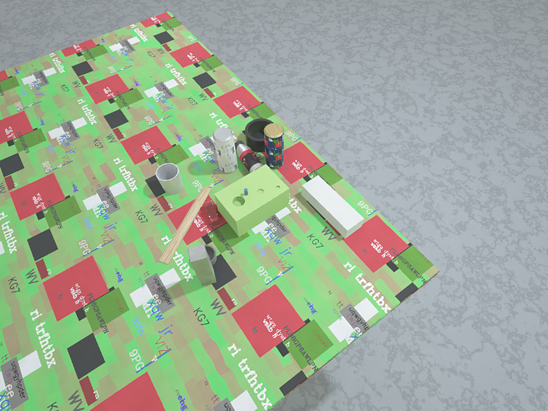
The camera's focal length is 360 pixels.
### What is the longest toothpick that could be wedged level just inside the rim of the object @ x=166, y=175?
6 centimetres

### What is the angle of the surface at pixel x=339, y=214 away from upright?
89°

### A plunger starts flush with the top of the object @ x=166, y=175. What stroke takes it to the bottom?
6 centimetres

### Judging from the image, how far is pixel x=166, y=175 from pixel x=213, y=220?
20 centimetres

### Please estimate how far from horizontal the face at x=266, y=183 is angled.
0°

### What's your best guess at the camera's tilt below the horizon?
56°

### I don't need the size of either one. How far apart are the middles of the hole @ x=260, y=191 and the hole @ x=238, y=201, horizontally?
6 centimetres

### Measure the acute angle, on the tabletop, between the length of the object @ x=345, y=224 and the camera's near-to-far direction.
36°

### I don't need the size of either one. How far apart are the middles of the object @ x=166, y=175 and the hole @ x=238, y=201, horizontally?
22 centimetres

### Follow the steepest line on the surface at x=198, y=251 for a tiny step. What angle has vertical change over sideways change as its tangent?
0°

